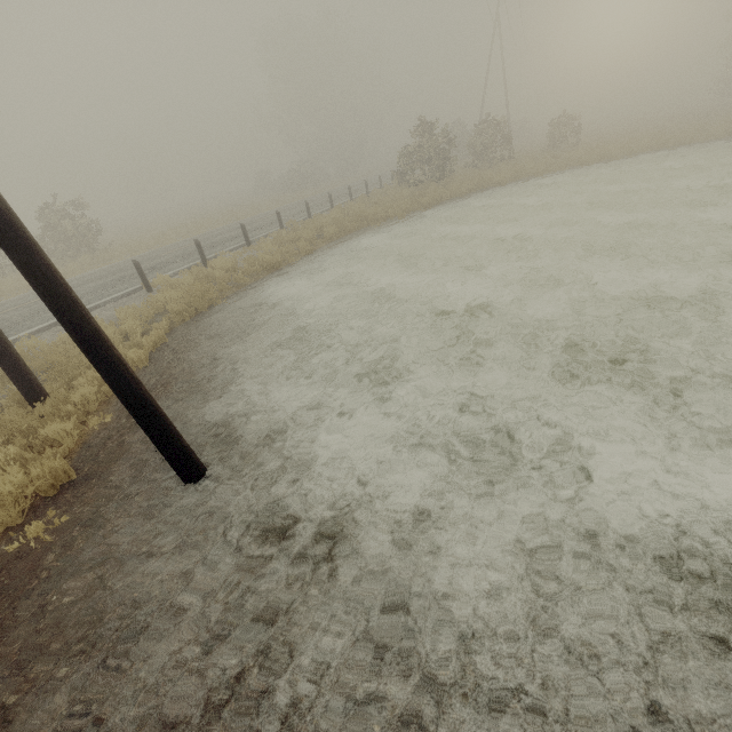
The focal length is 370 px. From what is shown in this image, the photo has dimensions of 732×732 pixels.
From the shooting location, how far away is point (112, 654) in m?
2.83

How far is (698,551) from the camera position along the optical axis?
111 inches

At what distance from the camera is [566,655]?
2406mm

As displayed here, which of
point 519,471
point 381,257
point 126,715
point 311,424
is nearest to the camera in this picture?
point 126,715

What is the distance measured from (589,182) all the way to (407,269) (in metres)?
12.8

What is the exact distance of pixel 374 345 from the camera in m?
6.61

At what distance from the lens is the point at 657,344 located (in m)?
5.27

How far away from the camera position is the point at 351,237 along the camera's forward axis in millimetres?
15141

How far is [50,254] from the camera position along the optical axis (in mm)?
21703

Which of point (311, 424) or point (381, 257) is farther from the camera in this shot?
point (381, 257)

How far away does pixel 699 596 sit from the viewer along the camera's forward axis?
257 centimetres

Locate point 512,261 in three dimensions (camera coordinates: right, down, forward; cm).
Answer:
(378, -269, 941)

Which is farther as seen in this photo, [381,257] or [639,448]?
[381,257]

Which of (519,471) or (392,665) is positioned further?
(519,471)

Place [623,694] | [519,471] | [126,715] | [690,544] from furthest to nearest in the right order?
1. [519,471]
2. [690,544]
3. [126,715]
4. [623,694]

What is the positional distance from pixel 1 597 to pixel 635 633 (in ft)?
17.3

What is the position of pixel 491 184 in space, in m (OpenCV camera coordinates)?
(7.04, -10.18, 20.56)

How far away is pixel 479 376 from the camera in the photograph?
5.28 m

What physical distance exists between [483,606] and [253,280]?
36.1ft

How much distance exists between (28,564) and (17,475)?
999 millimetres

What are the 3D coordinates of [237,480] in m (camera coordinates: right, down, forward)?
(-1.49, 1.33, 4.23)

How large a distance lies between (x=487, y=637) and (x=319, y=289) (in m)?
8.64
